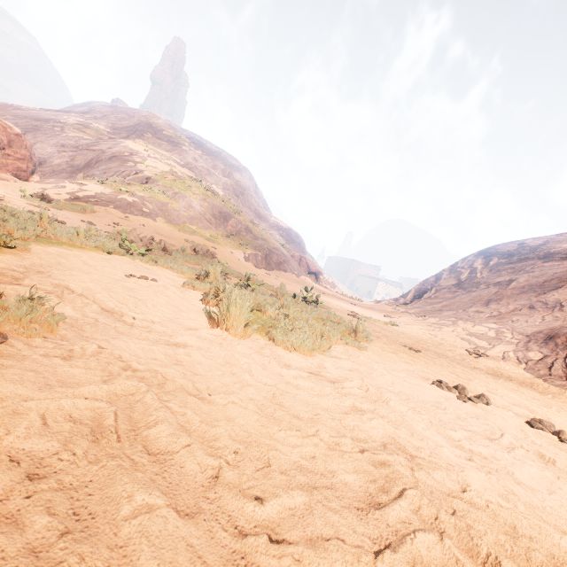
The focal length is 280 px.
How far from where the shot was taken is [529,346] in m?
8.49

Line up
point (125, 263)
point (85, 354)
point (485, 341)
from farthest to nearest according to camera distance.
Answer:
point (485, 341), point (125, 263), point (85, 354)

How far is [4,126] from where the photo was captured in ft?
47.1

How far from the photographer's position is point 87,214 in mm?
14086

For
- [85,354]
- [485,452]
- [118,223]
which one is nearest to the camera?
[85,354]

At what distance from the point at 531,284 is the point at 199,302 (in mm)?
20189

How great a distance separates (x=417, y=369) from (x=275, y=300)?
2890 mm

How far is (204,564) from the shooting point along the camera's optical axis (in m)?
0.74

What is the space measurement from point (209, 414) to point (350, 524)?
74cm

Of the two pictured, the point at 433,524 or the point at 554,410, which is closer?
the point at 433,524

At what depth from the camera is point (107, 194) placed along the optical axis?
17125mm

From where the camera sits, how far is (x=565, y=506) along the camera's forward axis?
1.66m

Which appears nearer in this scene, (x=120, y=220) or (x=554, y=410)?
(x=554, y=410)

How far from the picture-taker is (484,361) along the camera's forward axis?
7.89 meters

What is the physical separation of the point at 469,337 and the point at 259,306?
8.78 metres

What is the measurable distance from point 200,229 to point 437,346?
17.8m

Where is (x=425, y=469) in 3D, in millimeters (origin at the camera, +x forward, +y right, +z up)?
(1570, 788, -1028)

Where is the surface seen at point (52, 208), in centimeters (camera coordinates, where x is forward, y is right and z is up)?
(1182, -962, 312)

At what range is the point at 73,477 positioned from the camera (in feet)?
2.81

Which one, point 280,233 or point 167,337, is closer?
point 167,337

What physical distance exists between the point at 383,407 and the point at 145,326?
2023mm

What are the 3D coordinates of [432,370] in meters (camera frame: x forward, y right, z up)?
(4.77, 2.51, -1.47)

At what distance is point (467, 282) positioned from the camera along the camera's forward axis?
85.4 ft
